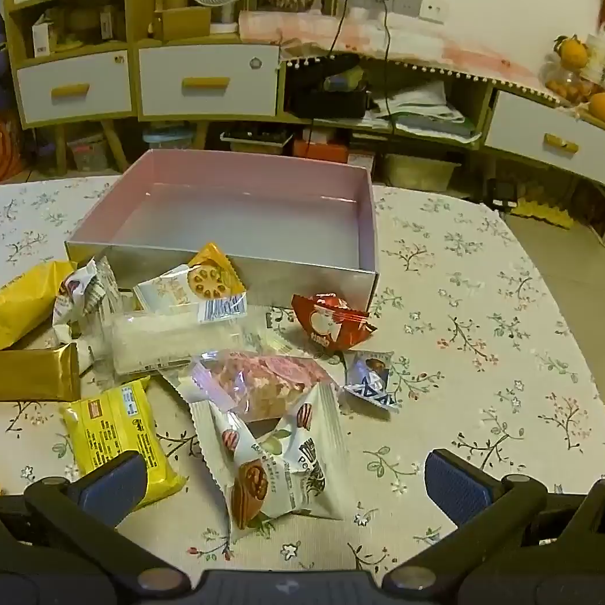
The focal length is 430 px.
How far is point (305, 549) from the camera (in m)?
0.214
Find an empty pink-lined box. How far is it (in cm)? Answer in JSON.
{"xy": [243, 214], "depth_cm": 42.8}
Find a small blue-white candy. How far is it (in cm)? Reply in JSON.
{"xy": [370, 379], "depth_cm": 27.0}
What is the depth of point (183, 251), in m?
0.306
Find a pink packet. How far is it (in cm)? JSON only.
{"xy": [266, 383], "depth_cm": 22.4}
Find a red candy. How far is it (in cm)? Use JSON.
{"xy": [333, 321], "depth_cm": 28.1}
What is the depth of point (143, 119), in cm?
100.0
